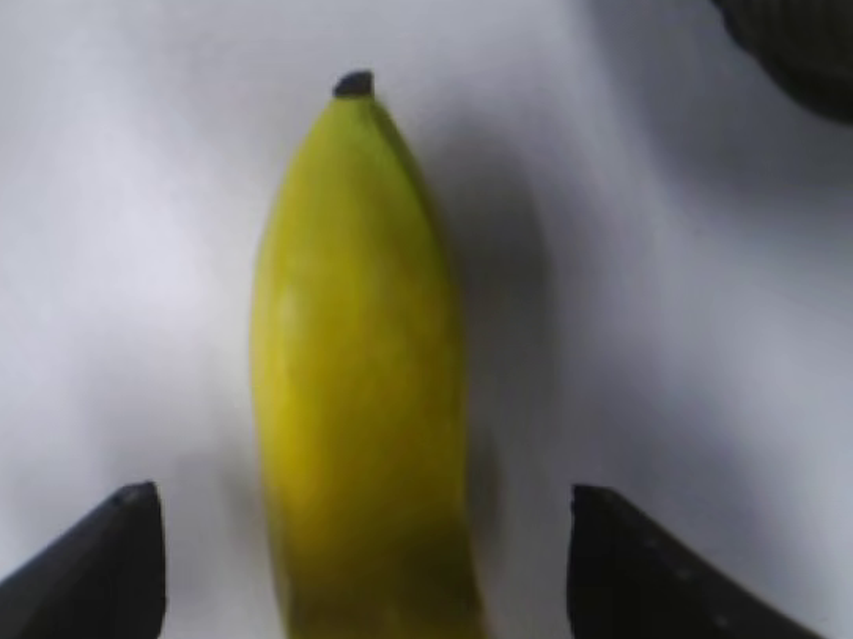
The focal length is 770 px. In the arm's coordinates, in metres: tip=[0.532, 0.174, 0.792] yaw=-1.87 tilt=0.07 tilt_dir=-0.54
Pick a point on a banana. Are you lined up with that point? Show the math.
Banana: at (358, 392)
Where the gripper would land: (368, 547)
Gap right in the image ≈ -0.002 m
Gap up in the image ≈ 0.027 m
Image right, in the arm's axes = (cos(yaw), sin(yaw)) = (cos(-1.87), sin(-1.87)) = (-0.295, -0.956)
Image up, in the arm's axes = (-sin(yaw), cos(yaw)) = (0.956, -0.295)
Move = gap right × image right + gap up × image up = -0.002 × (-0.295, -0.956) + 0.027 × (0.956, -0.295) = (0.026, -0.006) m
New position = tip + move = (0.532, 0.174) + (0.026, -0.006) = (0.558, 0.168) m
Distance to move = √(0.026² + (-0.006)²) = 0.027 m
Lined up (within 0.02 m)? 0.027 ≥ 0.02, so no
